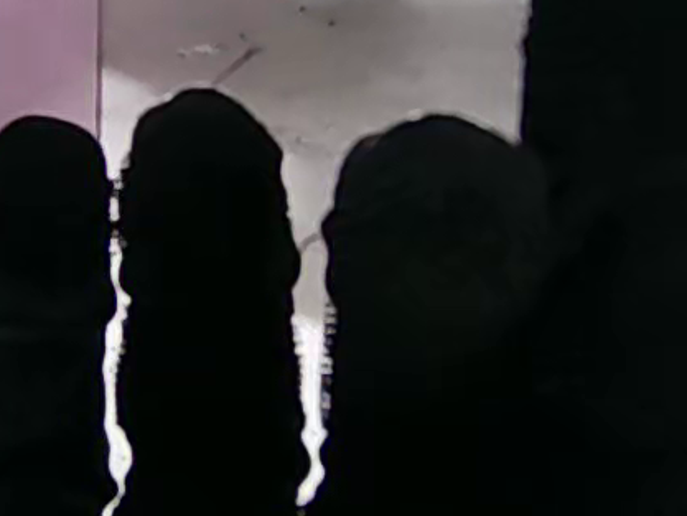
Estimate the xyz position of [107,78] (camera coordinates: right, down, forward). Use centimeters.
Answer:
(-4.3, -3.3, 15.8)

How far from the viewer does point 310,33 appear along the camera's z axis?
0.134 meters

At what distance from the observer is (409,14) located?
12.5cm

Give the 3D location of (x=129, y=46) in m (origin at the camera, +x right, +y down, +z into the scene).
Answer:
(-0.037, -0.037, 0.150)

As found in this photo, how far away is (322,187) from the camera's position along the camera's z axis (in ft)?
0.509

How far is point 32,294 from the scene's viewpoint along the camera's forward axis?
10.6cm

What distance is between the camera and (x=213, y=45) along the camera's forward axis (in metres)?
0.143

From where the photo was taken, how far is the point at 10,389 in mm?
105

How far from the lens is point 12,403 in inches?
4.13

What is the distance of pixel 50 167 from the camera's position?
4.20 inches

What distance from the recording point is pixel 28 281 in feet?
0.345

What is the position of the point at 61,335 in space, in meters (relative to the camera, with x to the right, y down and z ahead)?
(-0.035, 0.010, 0.108)
